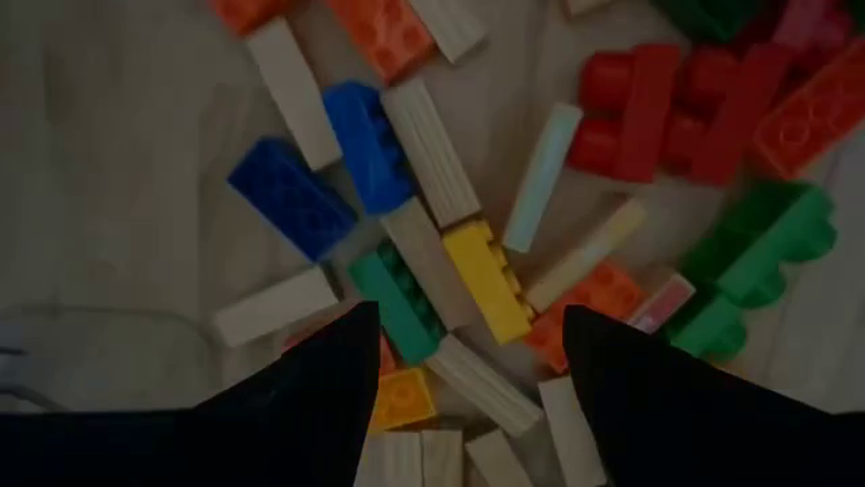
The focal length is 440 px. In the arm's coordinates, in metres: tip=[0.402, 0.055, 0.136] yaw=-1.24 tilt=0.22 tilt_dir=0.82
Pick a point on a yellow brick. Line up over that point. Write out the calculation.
Yellow brick: pixel (479, 259)
Where the gripper would land: (478, 249)
Gap right in the image ≈ 0.001 m
Gap up in the image ≈ -0.004 m
Image right, in the arm's axes = (cos(yaw), sin(yaw)) = (cos(-1.24), sin(-1.24)) = (0.325, -0.946)
Image up, in the arm's axes = (-sin(yaw), cos(yaw)) = (0.946, 0.325)
Move = gap right · image right + gap up · image up = 0.001 · (0.325, -0.946) + (-0.004) · (0.946, 0.325) = (-0.003, -0.002) m
Goal = tip + move = (0.402, 0.055) + (-0.003, -0.002) = (0.399, 0.053) m
Distance to move = √((-0.003)² + (-0.002)²) = 0.004 m
Lined up before the move (within 0.02 m)? 0.004 < 0.02, so yes
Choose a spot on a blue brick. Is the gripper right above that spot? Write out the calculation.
Blue brick: pixel (304, 209)
Where the gripper would land: (478, 249)
Gap right in the image ≈ -0.091 m
Gap up in the image ≈ 0.018 m
Image right, in the arm's axes = (cos(yaw), sin(yaw)) = (cos(-1.24), sin(-1.24)) = (0.325, -0.946)
Image up, in the arm's axes = (-sin(yaw), cos(yaw)) = (0.946, 0.325)
Move = gap right · image right + gap up · image up = -0.091 · (0.325, -0.946) + 0.018 · (0.946, 0.325) = (-0.013, 0.092) m
Goal = tip + move = (0.402, 0.055) + (-0.013, 0.092) = (0.389, 0.147) m
Distance to move = √((-0.013)² + 0.092²) = 0.093 m
Lined up (within 0.02 m)? 0.093 ≥ 0.02, so no
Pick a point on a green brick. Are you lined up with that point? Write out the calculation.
Green brick: pixel (383, 277)
Where the gripper would land: (478, 249)
Gap right in the image ≈ -0.048 m
Gap up in the image ≈ -0.017 m
Image right, in the arm's axes = (cos(yaw), sin(yaw)) = (cos(-1.24), sin(-1.24)) = (0.325, -0.946)
Image up, in the arm's axes = (-sin(yaw), cos(yaw)) = (0.946, 0.325)
Move = gap right · image right + gap up · image up = -0.048 · (0.325, -0.946) + (-0.017) · (0.946, 0.325) = (-0.032, 0.040) m
Goal = tip + move = (0.402, 0.055) + (-0.032, 0.040) = (0.370, 0.095) m
Distance to move = √((-0.032)² + 0.040²) = 0.051 m
Lined up (within 0.02 m)? 0.051 ≥ 0.02, so no
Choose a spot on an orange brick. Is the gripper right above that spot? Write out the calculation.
Orange brick: pixel (403, 407)
Where the gripper would land: (478, 249)
Gap right in the image ≈ -0.039 m
Gap up in the image ≈ -0.091 m
Image right, in the arm's axes = (cos(yaw), sin(yaw)) = (cos(-1.24), sin(-1.24)) = (0.325, -0.946)
Image up, in the arm's axes = (-sin(yaw), cos(yaw)) = (0.946, 0.325)
Move = gap right · image right + gap up · image up = -0.039 · (0.325, -0.946) + (-0.091) · (0.946, 0.325) = (-0.099, 0.007) m
Goal = tip + move = (0.402, 0.055) + (-0.099, 0.007) = (0.303, 0.062) m
Distance to move = √((-0.099)² + 0.007²) = 0.099 m
Lined up (within 0.02 m)? 0.099 ≥ 0.02, so no
